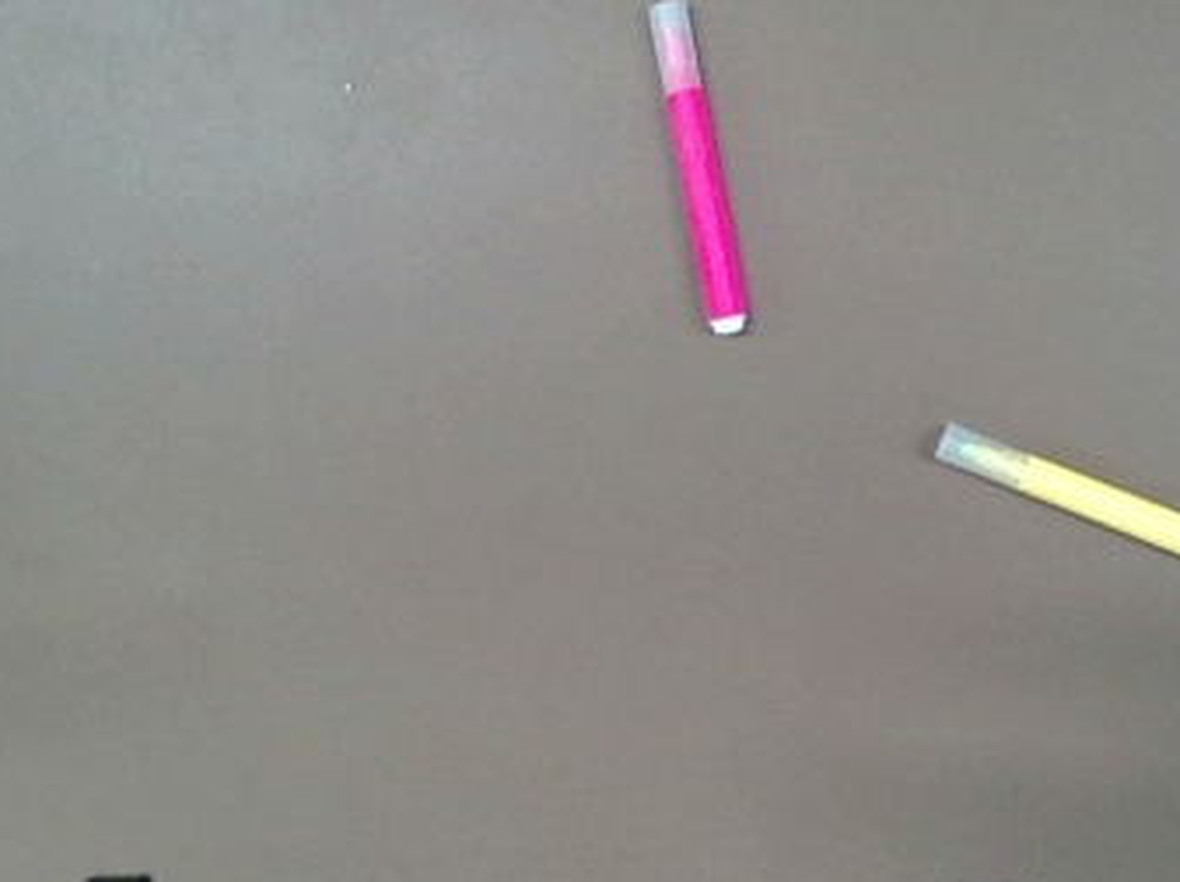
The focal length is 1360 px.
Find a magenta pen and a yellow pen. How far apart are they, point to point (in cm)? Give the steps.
Magenta pen: at (674, 26), depth ~ 53.9 cm
Yellow pen: at (971, 453), depth ~ 54.9 cm
Difference across the image ~ 20.9 cm
Depth difference = 54.9 - 53.9 = 1.0 cm
Straight-line distance = sqrt(difference across the image**2 + depth difference**2) = sqrt(20.9**2 + 1.0**2) = 20.9 cm
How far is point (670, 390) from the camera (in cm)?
56.2
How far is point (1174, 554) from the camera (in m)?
0.553
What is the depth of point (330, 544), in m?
0.578
